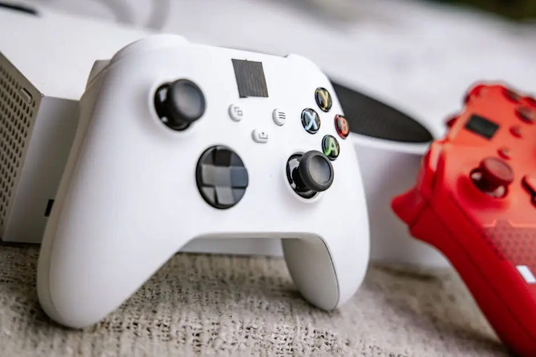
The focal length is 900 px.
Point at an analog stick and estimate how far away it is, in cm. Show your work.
Pixel: (179, 103)
Edges: (158, 115), (202, 91)
Span in the image = sqrt((202 - 158)**2 + (115 - 91)**2) = 50 px
Physical span ~ 2.2 cm
Depth = focal length * physical span / span in the image = 900 * 2.2 / 50 = 39.6 cm
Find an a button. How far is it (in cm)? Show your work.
Pixel: (221, 177)
Edges: (215, 146), (227, 208)
Span in the image = sqrt((227 - 215)**2 + (208 - 146)**2) = 63 px
Physical span ~ 2.8 cm
Depth = focal length * physical span / span in the image = 900 * 2.8 / 63 = 40.0 cm
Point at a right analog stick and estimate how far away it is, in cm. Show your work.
Pixel: (309, 173)
Edges: (287, 174), (333, 172)
Span in the image = sqrt((333 - 287)**2 + (174 - 172)**2) = 46 px
Physical span ~ 2.2 cm
Depth = focal length * physical span / span in the image = 900 * 2.2 / 46 = 43.0 cm
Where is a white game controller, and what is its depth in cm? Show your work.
Pixel: (201, 176)
Edges: (55, 205), (352, 144)
Span in the image = sqrt((352 - 55)**2 + (205 - 144)**2) = 303 px
Physical span ~ 13.6 cm
Depth = focal length * physical span / span in the image = 900 * 13.6 / 303 = 40.4 cm
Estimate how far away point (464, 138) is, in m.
0.534
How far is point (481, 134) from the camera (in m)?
0.541
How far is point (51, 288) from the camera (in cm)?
38.7
